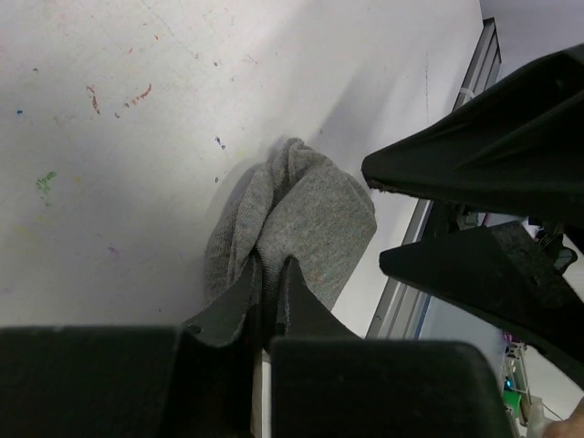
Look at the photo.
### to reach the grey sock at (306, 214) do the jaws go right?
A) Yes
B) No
A

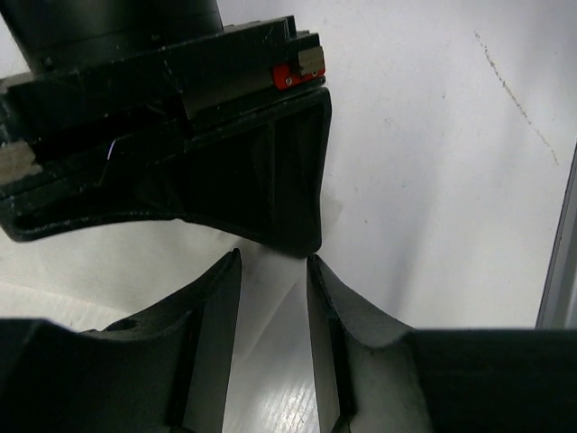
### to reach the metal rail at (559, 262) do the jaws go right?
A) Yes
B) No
A

